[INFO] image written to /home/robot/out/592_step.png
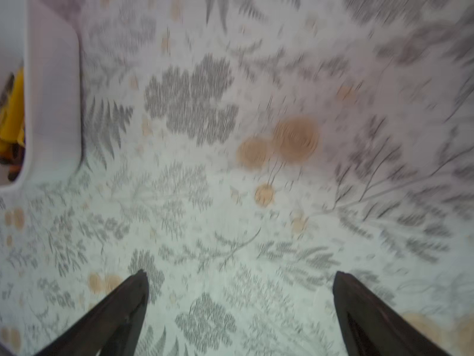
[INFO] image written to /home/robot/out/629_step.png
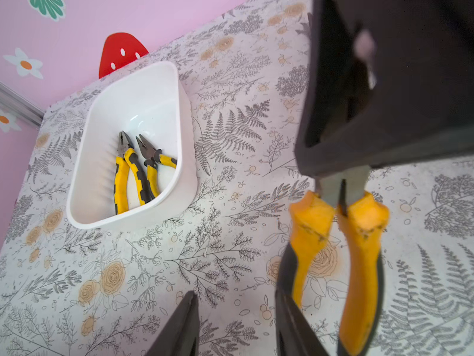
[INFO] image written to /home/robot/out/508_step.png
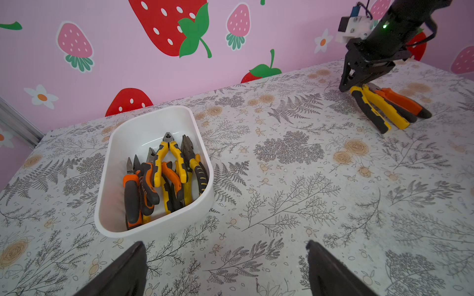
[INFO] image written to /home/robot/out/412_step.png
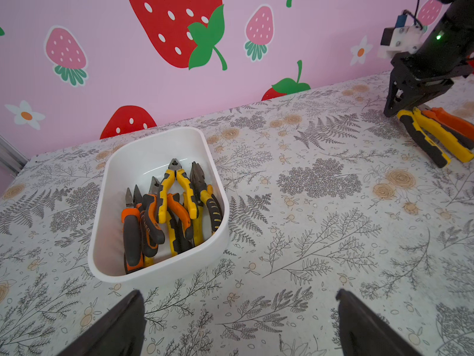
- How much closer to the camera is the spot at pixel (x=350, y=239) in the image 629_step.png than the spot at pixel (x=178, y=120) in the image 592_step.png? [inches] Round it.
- 6 inches
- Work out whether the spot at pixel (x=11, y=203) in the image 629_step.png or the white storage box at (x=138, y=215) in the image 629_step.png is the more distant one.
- The spot at pixel (x=11, y=203) in the image 629_step.png
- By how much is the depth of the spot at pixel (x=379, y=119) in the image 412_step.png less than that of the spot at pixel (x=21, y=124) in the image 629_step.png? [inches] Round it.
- 5 inches
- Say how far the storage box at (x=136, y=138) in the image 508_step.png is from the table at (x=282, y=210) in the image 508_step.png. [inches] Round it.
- 12 inches
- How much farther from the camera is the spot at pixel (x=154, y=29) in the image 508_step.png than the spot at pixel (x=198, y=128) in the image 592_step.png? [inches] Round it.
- 7 inches
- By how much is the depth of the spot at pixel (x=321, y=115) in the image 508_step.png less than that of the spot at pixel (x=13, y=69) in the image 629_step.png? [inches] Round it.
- 4 inches
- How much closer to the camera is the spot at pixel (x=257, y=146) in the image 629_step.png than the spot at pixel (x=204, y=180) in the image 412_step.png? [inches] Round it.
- 2 inches
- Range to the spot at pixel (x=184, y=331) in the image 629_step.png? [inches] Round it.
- 3 inches
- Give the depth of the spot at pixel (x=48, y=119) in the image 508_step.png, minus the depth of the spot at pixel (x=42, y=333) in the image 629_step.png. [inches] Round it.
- 8 inches
